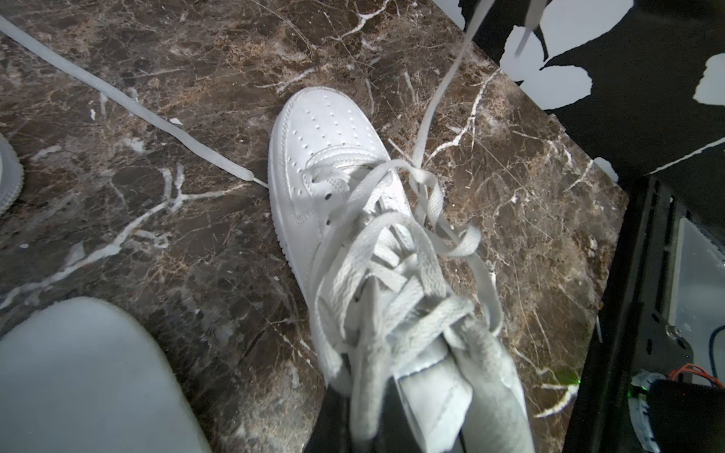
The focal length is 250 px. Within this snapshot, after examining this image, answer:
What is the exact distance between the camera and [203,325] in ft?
0.517

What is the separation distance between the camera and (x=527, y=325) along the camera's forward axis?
0.227 metres

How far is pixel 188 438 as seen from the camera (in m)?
0.125

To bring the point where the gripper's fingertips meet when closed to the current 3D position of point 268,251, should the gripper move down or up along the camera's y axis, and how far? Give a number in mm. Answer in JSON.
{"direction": "up", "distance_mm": 29}

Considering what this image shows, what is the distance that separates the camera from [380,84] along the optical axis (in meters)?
0.269

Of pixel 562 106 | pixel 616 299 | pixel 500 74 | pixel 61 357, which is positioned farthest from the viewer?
pixel 562 106

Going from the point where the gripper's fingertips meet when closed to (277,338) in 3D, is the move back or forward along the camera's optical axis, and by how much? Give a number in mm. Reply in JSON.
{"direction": "forward", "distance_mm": 72}

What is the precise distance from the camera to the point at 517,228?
10.30 inches

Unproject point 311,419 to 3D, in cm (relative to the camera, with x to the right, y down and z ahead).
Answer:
(-2.8, 11.7, 15.8)

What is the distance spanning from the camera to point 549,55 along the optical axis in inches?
14.43

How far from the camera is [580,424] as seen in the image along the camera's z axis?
20.9cm

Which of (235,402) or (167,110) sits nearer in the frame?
(235,402)

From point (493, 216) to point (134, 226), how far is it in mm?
296

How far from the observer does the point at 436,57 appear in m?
0.313

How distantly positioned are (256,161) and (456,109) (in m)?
0.227

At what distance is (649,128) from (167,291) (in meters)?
0.572

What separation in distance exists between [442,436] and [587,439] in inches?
9.22

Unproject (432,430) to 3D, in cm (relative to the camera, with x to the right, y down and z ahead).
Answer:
(2.2, 5.8, 7.4)

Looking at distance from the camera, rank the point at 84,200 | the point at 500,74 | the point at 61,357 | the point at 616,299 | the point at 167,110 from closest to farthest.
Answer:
the point at 61,357, the point at 84,200, the point at 167,110, the point at 616,299, the point at 500,74

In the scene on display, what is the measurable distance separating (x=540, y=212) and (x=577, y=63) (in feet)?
0.767

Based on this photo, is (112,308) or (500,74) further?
(500,74)

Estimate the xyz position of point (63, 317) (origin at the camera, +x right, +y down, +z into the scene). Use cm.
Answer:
(-15.3, 4.8, 13.2)

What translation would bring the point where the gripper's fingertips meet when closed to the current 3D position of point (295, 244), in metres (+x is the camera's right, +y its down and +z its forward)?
(-0.033, -0.038, 0.044)

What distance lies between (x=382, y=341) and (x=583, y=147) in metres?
0.508

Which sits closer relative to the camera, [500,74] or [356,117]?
[356,117]

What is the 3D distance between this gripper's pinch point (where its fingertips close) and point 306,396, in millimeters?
91

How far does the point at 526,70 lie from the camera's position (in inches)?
15.47
